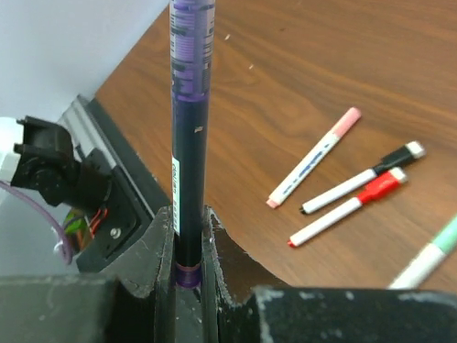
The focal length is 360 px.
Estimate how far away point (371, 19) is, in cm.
38.2
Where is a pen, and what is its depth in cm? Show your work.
Location: (353, 115)
Edges: (269, 205), (357, 110)
Size in the image = sqrt((357 - 269)^2 + (205 - 110)^2) = 129 px
Actual size ≈ 12.3 cm
Depth = focal length * actual size / size in the image = 360 * 12.3 / 129 = 34.3 cm
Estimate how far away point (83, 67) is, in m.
0.704
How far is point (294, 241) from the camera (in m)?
0.323
